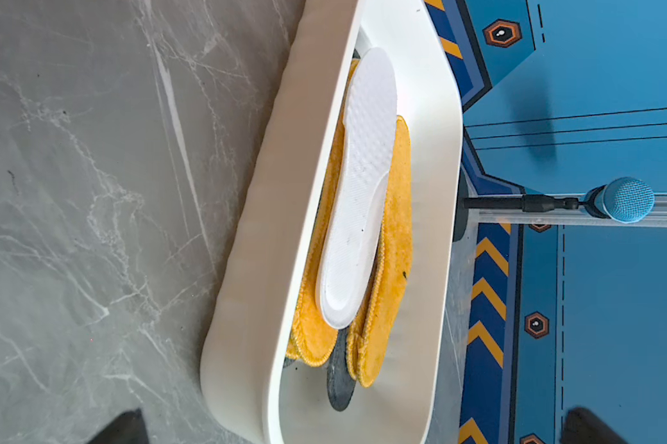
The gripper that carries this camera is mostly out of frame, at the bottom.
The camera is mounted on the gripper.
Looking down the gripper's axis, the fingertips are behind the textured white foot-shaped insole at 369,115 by 10.7 in.
